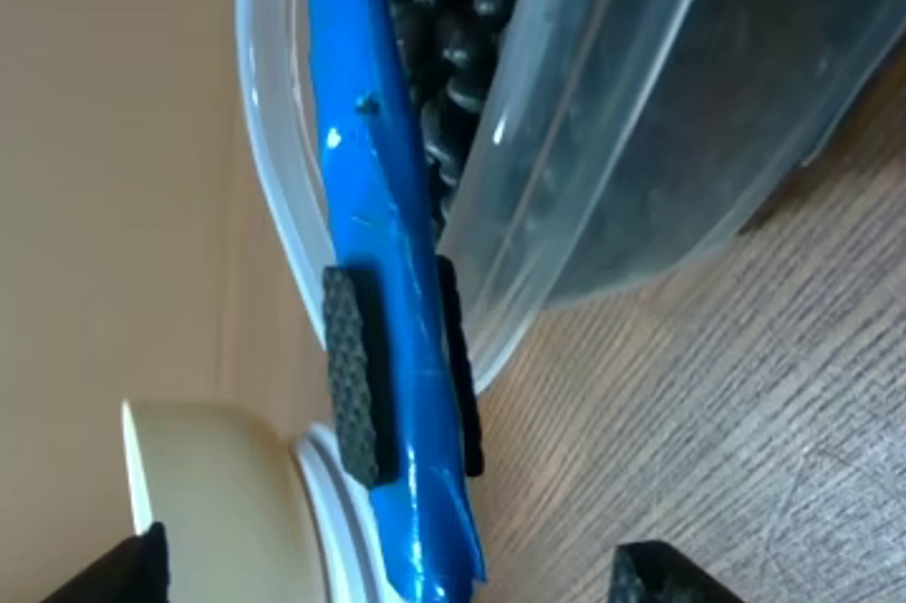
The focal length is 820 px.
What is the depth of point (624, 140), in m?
0.086
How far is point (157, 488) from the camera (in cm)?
30.8
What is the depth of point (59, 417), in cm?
74.1
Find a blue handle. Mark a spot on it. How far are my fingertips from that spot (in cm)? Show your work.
Where the fingertips would meet: pixel (399, 579), depth ≈ 9.5 cm
Blue handle: pixel (372, 155), depth ≈ 9.4 cm
Ahead = object depth - fingertip depth = 9.4 - 9.5 = -0.1 cm
Right of the fingertips ≈ -0.3 cm
Down from the fingertips ≈ -4.9 cm
Total distance = sqrt(ahead^2 + right^2 + down^2) = sqrt((-0.1)^2 + (-0.3)^2 + (-4.9)^2) = 4.9 cm
